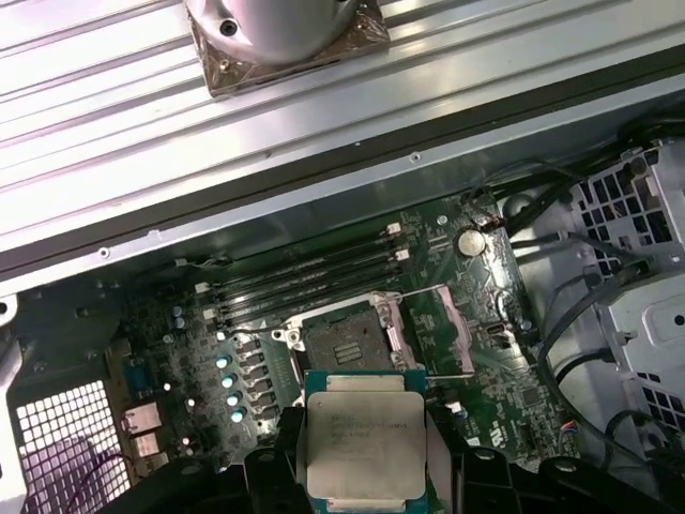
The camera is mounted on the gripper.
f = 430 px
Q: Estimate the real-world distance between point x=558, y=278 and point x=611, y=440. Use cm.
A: Around 12.0 centimeters, point to point.
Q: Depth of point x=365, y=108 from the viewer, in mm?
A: Looks like 360 millimeters.
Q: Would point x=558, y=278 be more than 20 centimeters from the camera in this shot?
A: Yes.
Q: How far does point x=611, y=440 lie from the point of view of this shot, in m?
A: 0.293 meters.
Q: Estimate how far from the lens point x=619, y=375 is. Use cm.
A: 32.7 centimeters or so.
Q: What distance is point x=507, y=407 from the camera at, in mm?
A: About 314 millimeters from the camera.
